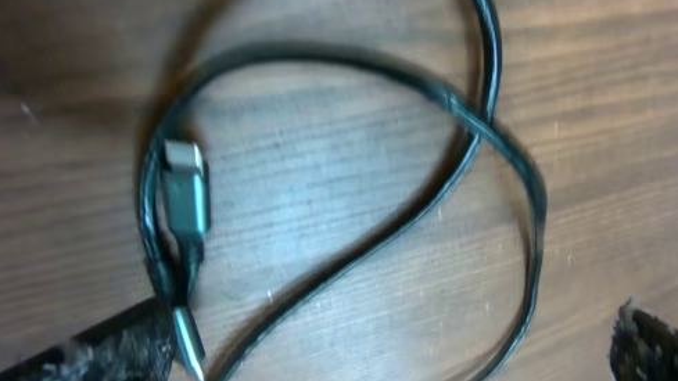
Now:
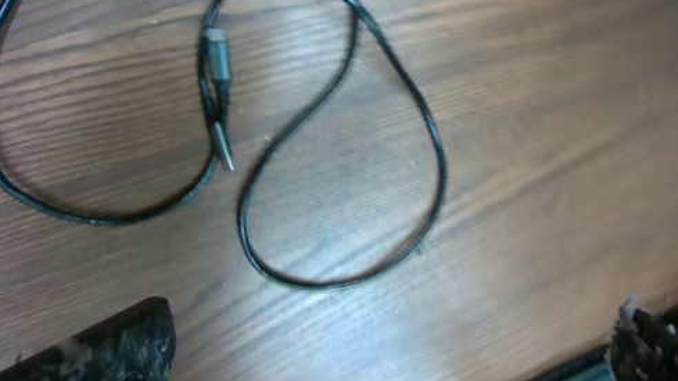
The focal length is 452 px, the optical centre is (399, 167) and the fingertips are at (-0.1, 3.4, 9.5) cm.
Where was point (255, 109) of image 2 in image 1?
[253, 256]
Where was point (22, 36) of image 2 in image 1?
out of view
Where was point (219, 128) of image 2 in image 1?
[182, 316]
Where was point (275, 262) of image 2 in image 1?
out of view
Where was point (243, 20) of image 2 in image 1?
[249, 108]
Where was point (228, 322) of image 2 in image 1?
out of view
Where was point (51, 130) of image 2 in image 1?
out of view
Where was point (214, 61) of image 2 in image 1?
[177, 205]
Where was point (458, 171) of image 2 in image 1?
[540, 310]
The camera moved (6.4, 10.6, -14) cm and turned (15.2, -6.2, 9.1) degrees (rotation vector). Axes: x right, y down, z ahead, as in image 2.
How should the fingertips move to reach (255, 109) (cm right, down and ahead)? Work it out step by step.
In image 1: (253, 256)
Lens distortion: small
Without the rotation = (253, 256) rotated by (-15.2, 6.2, -9.1) degrees = (321, 406)
Disparity in y = 406 − 109 = 297 px
Pixels from centre = 406 − 167 = 239 px
Depth = (focal length × move down − pixels from centre × move ahead) ÷ disparity = (452 × 10.6 − 239 × (-14)) ÷ 297 = (4791.2 − (-3346)) ÷ 297 = 8137.2 ÷ 297 = 27.4 cm
Right of the camera = (x − centre x) × depth ÷ focal length = (255 − 399) × 27.4 ÷ 452 = -8.7 cm
Down from the camera = (y − centre y) × depth ÷ focal length = (109 − 167) × 27.4 ÷ 452 = -3.5 cm
From the fingertips = (right, down, depth) − fingertips = (-8.7, -3.5, 27.4) − (-0.1, 3.4, 9.5) = (-8.6, -6.9, 17.9) cm
Between the fingers? no
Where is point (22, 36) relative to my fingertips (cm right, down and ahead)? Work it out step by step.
In image 1: out of view, so can't triangulate
Depth by eye ≈ 22.9 cm
Right of the camera ≈ -19.4 cm
Down from the camera ≈ -6.7 cm
From the fingertips = (right, down, depth) − fingertips = (-19.4, -6.7, 22.9) − (-0.1, 3.4, 9.5) = (-19.3, -10.1, 13.4) cm
Between the fingers? no
